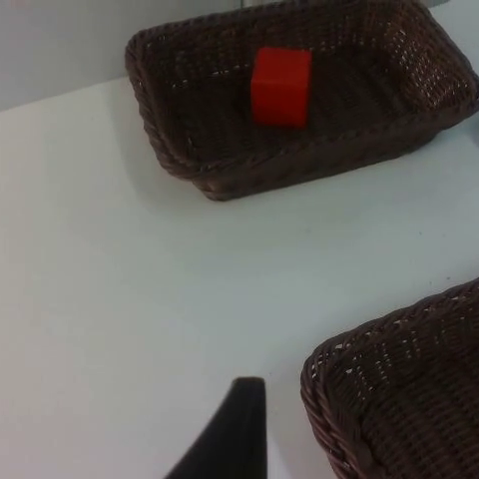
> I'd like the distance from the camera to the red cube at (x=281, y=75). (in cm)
Estimated at 54.4cm.
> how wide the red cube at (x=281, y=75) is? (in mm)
50mm
